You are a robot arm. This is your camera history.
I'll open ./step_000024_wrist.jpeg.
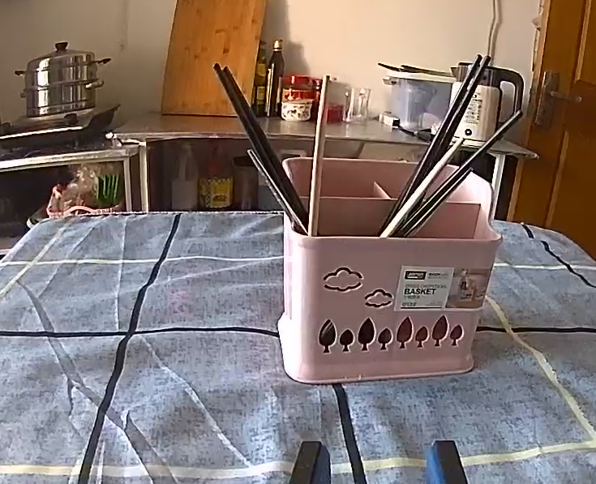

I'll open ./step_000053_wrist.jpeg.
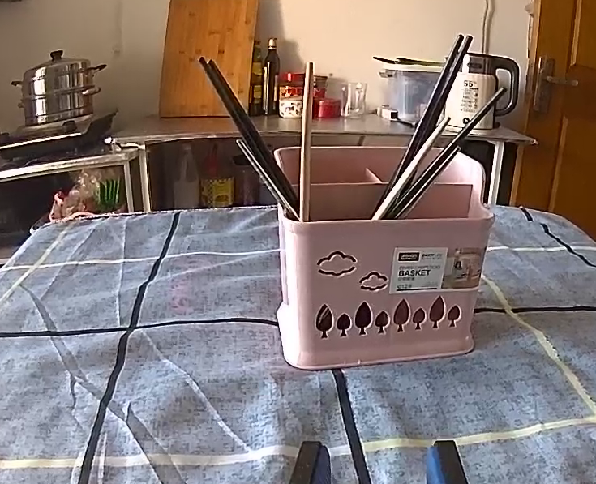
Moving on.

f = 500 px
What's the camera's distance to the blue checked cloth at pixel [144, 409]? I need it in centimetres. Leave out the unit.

30.4

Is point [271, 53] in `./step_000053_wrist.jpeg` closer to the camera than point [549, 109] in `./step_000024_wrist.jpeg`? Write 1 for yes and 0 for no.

0

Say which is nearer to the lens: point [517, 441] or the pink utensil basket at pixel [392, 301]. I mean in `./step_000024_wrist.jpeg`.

point [517, 441]

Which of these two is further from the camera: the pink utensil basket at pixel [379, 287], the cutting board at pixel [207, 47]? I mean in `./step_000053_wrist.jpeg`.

cutting board

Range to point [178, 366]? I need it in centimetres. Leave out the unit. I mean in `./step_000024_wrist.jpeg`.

35.3

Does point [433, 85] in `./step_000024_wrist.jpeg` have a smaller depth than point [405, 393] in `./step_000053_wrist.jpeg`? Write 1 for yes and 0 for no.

0

